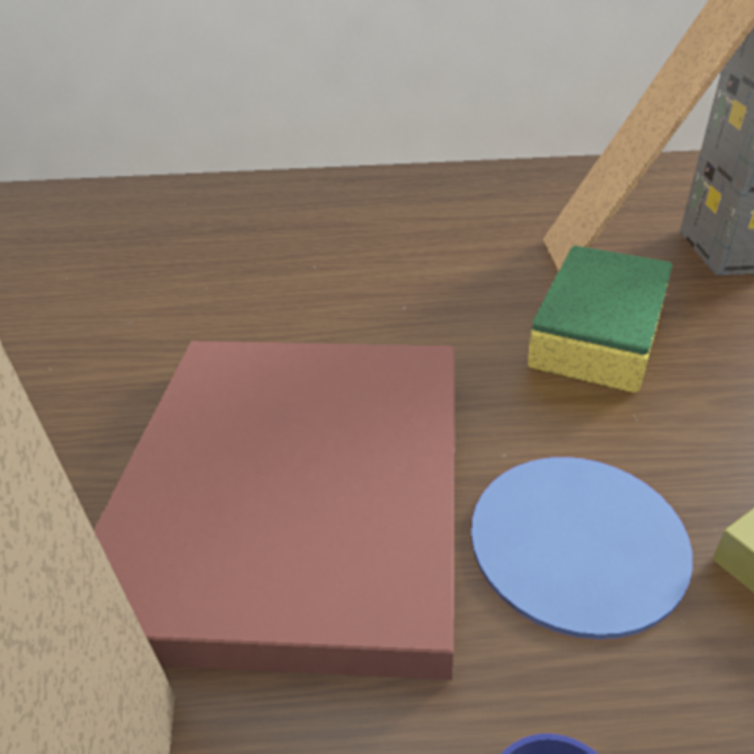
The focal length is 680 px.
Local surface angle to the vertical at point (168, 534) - 90°
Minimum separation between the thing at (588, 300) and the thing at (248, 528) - 4.4 centimetres
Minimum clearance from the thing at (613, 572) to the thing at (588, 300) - 6.3 centimetres
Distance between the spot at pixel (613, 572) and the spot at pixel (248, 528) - 15.5 centimetres
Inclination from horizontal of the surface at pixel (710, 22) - 62°
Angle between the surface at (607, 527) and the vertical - 90°
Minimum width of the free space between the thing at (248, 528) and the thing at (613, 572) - 0.8 centimetres
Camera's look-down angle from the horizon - 39°
